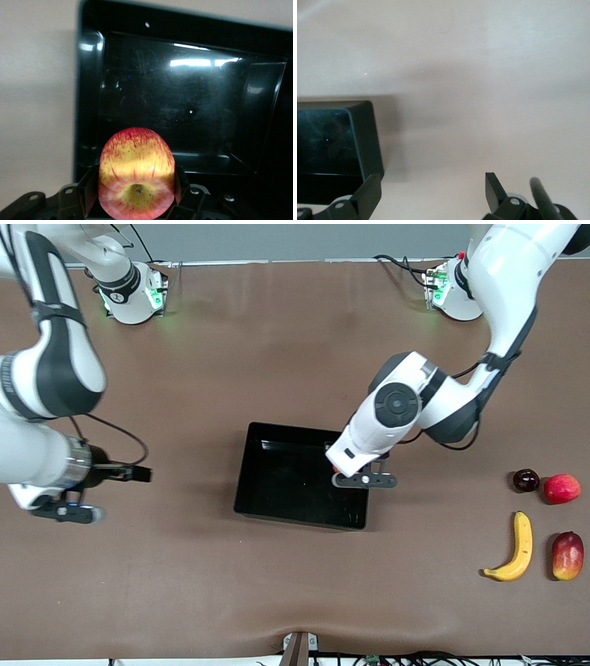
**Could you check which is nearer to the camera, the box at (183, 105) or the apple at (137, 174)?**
the apple

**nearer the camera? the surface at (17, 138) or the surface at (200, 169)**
the surface at (17, 138)

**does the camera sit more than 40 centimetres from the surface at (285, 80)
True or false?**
false

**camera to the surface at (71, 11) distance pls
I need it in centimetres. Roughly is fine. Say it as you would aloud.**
twenty-five centimetres

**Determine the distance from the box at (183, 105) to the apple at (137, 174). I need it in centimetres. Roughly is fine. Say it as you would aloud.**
eighteen centimetres

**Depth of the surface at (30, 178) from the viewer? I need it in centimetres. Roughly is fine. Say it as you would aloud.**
twenty-nine centimetres

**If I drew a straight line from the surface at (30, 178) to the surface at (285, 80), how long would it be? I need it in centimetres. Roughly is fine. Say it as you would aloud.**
forty-five centimetres

